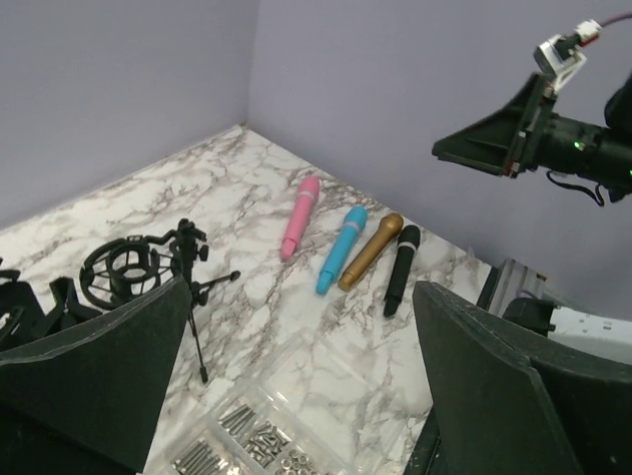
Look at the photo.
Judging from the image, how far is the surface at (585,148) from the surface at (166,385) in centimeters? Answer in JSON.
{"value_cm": 44.6}

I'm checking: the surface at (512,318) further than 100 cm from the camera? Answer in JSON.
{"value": false}

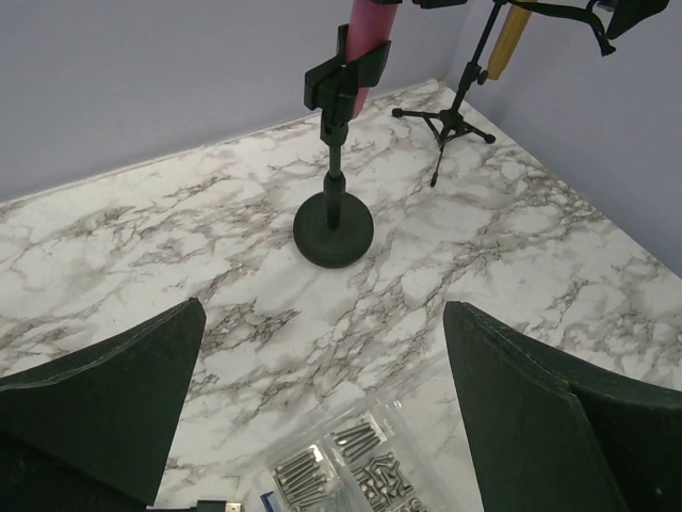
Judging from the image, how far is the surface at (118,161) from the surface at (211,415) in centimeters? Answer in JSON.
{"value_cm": 40.6}

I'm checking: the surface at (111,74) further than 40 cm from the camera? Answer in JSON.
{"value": true}

